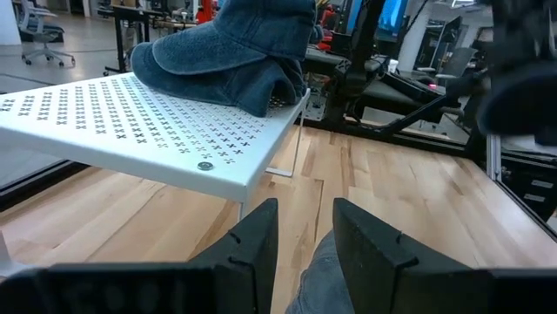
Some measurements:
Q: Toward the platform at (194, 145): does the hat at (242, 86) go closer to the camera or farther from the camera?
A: Closer.
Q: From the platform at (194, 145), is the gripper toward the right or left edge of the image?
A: Right.
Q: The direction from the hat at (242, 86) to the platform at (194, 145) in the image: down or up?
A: Down.
